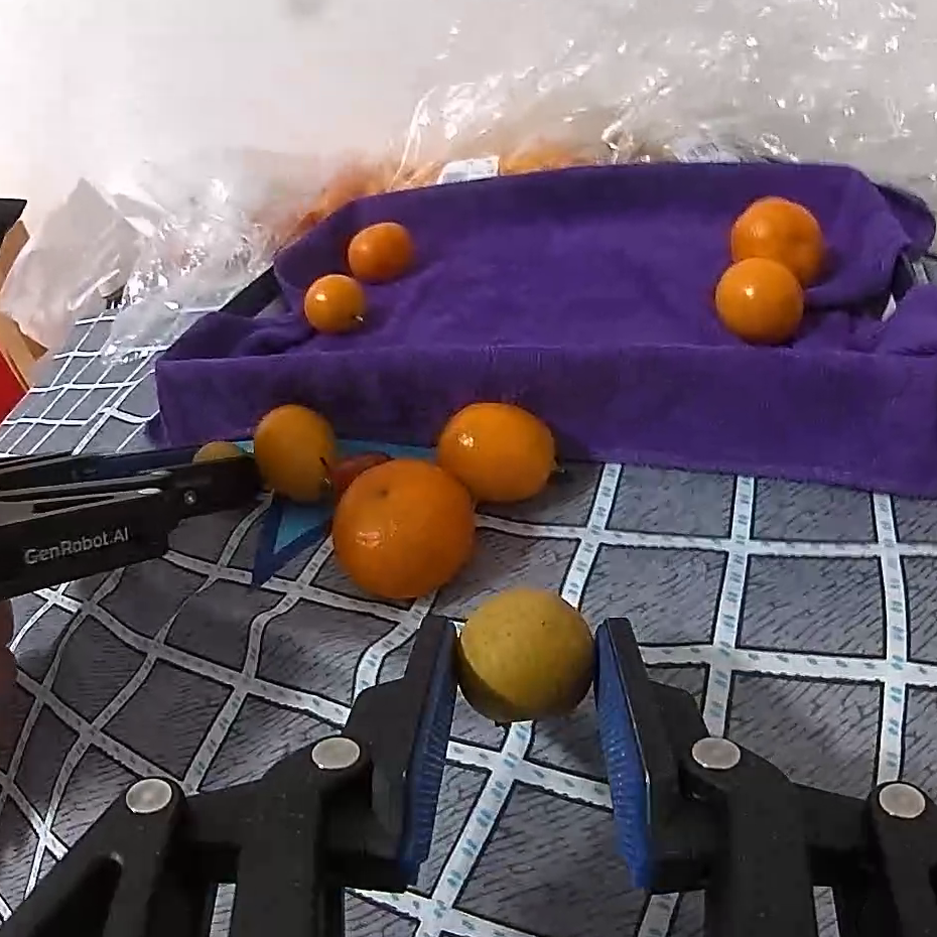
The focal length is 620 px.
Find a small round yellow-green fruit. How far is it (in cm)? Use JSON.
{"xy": [526, 655], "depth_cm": 10.5}
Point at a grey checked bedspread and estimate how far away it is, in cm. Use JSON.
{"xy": [917, 650], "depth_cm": 12.4}
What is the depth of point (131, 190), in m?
0.637
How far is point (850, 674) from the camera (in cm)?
12.5
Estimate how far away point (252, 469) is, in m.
0.219
